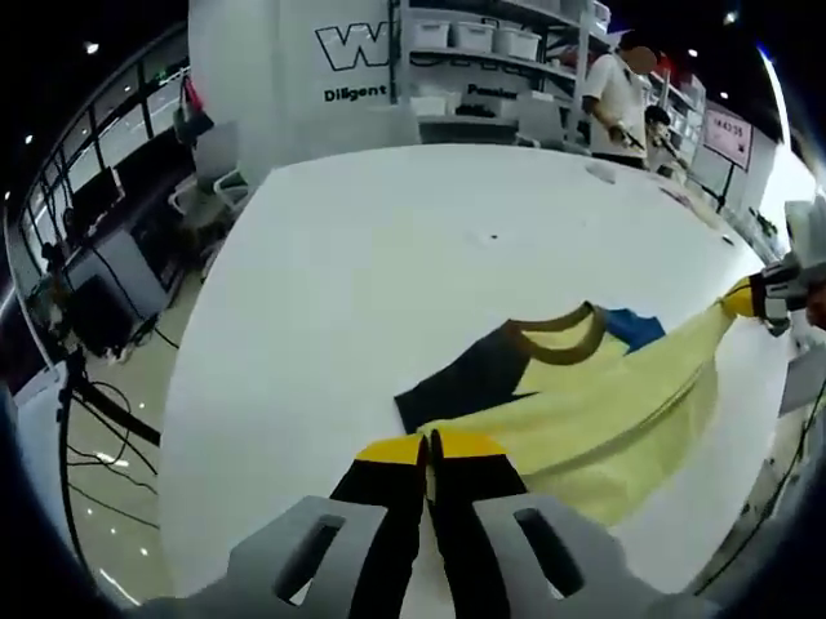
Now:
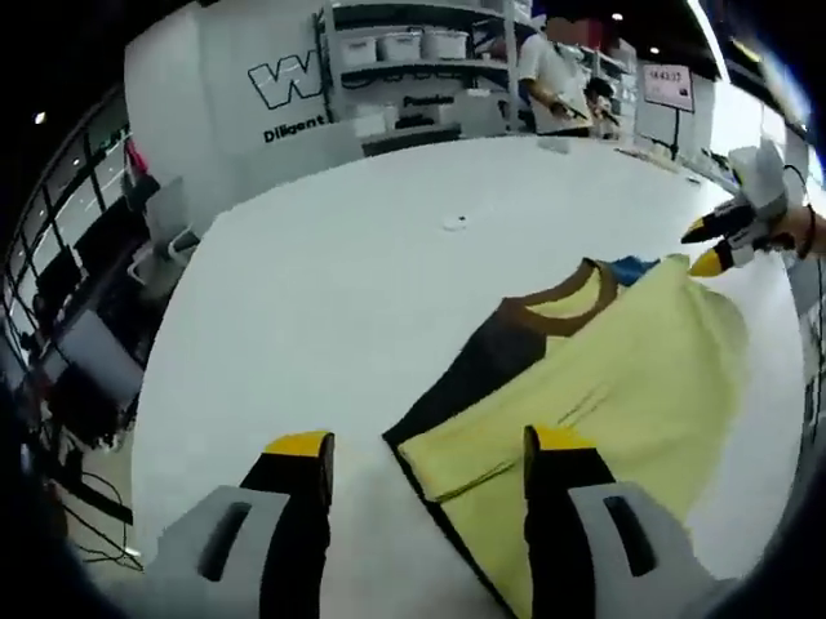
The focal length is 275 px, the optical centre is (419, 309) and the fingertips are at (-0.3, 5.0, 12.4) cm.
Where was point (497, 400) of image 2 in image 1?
[483, 419]
